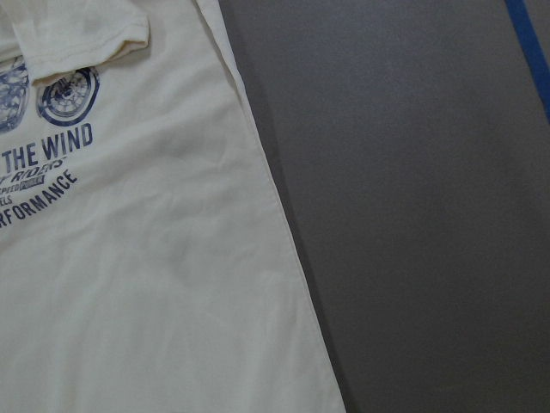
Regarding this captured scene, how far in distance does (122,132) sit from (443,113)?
0.207m

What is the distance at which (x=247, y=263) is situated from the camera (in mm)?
237

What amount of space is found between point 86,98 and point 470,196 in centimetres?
26.2

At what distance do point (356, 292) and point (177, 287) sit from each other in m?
0.107

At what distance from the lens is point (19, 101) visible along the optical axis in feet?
0.975

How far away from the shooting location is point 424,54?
241 millimetres

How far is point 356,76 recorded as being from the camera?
0.247 m

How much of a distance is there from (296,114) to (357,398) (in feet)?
0.550

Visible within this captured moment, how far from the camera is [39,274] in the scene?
26.4 cm

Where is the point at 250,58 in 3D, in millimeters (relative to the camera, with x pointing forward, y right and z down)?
(265, -17, -97)

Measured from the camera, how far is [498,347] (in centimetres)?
20.4

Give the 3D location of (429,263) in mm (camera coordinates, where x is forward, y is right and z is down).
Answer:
(218, 84, 32)

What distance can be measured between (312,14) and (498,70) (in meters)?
0.120

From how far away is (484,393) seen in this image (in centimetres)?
20.1

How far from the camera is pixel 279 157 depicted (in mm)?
247

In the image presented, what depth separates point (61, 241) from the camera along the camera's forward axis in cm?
26.5

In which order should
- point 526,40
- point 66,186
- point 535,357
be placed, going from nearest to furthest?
point 535,357, point 526,40, point 66,186

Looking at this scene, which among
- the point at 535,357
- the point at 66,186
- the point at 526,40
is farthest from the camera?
the point at 66,186

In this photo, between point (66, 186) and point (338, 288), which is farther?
point (66, 186)

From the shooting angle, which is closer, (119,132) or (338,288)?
(338,288)

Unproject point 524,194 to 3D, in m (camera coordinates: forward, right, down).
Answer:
(0.215, 0.135, -0.006)

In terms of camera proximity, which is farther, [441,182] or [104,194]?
[104,194]

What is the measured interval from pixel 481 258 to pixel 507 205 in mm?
33
